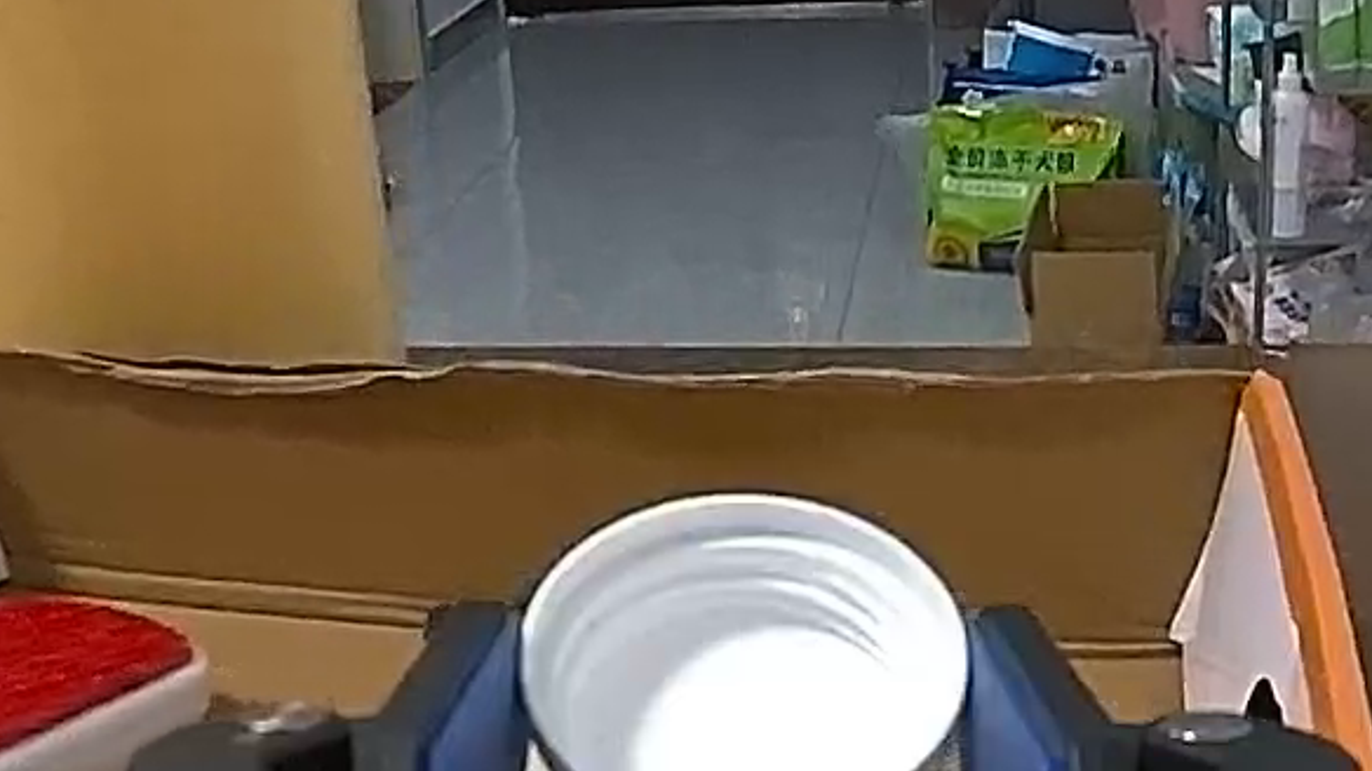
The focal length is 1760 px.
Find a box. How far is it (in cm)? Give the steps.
Location: (1098, 240)
Opposite edges: (1021, 260), (1169, 270)
Size in the image = √((1169 − 1021)² + (270 − 260)²) = 148 px
Real size ≈ 18.1 cm
Depth = focal length × real size / size in the image = 1760 × 18.1 / 148 = 215.2 cm
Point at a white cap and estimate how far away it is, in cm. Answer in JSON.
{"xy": [745, 675], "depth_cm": 14.2}
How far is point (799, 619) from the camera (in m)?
0.15
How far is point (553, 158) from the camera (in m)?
3.67
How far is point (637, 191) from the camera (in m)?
3.40
